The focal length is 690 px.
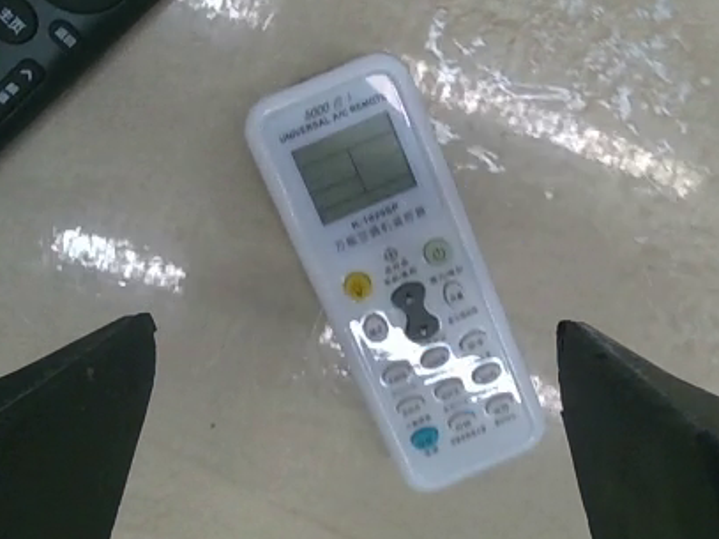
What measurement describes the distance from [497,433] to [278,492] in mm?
79

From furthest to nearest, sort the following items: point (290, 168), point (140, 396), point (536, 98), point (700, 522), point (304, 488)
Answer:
point (304, 488)
point (536, 98)
point (290, 168)
point (140, 396)
point (700, 522)

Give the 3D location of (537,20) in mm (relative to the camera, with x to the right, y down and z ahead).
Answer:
(55, -77, 205)

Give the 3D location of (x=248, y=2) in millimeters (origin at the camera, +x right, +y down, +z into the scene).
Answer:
(-33, -79, 199)

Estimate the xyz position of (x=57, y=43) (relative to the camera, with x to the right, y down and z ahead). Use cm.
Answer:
(-8.2, -6.2, 18.7)

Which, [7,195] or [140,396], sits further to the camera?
[7,195]

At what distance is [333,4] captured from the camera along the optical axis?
20.0 cm

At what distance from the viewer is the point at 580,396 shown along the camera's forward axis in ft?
0.426

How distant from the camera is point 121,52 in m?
0.201

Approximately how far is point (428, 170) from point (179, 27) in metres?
0.084

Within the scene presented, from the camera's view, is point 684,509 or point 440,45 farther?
point 440,45

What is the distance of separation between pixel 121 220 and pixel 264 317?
0.053 m

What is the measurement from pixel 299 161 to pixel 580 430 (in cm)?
10.3

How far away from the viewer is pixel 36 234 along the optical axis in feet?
0.699

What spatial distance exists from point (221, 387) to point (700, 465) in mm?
171

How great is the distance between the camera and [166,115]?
0.676 ft

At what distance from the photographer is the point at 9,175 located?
0.208 meters

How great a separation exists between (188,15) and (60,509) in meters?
0.142

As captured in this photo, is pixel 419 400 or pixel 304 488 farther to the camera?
pixel 304 488

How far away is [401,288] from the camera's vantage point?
20.0cm

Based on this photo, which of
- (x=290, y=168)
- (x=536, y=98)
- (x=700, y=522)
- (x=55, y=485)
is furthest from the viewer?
(x=536, y=98)

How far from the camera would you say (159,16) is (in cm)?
19.9

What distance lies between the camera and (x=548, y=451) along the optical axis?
24.3cm
